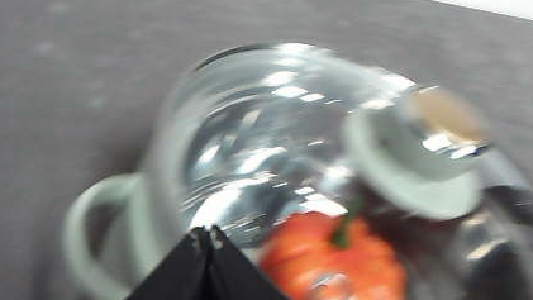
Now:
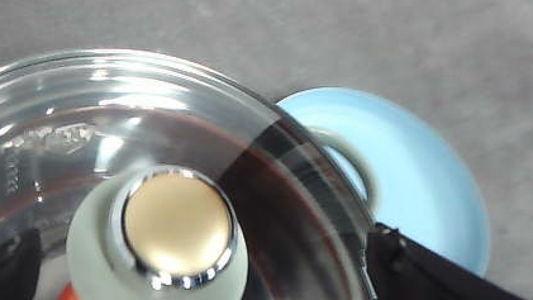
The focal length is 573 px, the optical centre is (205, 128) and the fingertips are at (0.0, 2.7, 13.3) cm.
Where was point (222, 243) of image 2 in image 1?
[484, 135]
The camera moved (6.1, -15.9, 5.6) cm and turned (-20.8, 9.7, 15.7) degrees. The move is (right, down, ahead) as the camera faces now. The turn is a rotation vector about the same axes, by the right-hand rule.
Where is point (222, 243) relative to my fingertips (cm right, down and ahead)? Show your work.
Same point in image 1: (484, 135)
Lens distortion: small
Corrected for the turn = (484, 135) rotated by (20.8, -9.7, -15.7) degrees = (353, -139)
Parallax in y = -139 - 243 = -382 px
Pixels from centre = -139 - 128 = -267 px
Depth = (focal length * move down - pixels from centre * move ahead) / parallax = (573 * (-15.9) - (-267) * 5.6) / (-382) = (-9110.7 - (-1495.2)) / (-382) = -7615.5 / (-382) = 19.9 cm
Right of the camera = (x - centre x) * depth / focal length = (222 - 205) * 19.9 / 573 = 0.6 cm
Down from the camera = (y - centre y) * depth / focal length = (243 - 128) * 19.9 / 573 = 4.0 cm
Offset = (right, down, depth) - fingertips = (0.6, 4.0, 19.9) - (0.0, 2.7, 13.3) = (0.6, 1.3, 6.6) cm
If I closed now, would that point be between the fingertips? no
